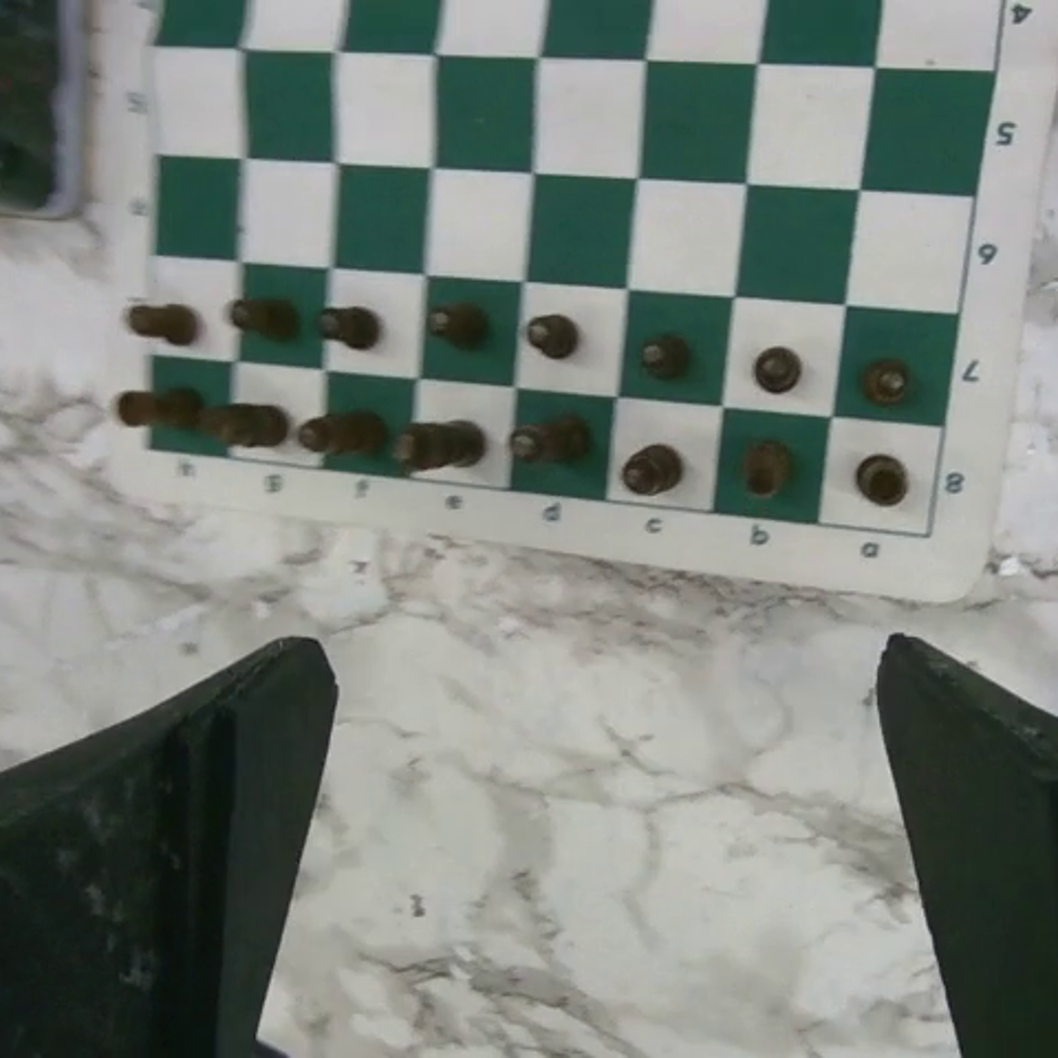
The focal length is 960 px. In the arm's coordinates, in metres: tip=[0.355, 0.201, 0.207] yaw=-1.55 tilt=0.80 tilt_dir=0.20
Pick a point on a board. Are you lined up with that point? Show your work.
Board: at (724, 177)
Where the gripper would land, going straight down: (726, 541)
Gap right in the picture: about 0.001 m
Gap up in the picture: about 0.122 m
Picture right, in the arm's axes = (cos(yaw), sin(yaw)) = (cos(-1.55), sin(-1.55)) = (0.021, -1.000)
Picture up, in the arm's axes = (-sin(yaw), cos(yaw)) = (1.000, 0.021)
Move = gap right * picture right + gap up * picture up = 0.001 * (0.021, -1.000) + 0.122 * (1.000, 0.021) = (0.122, 0.002) m
Target = tip + move = (0.355, 0.201) + (0.122, 0.002) = (0.477, 0.203) m
Length of the move = sqrt(0.122^2 + 0.002^2) = 0.122 m
Lined up (within 0.02 m)? 0.122 >= 0.02, so no
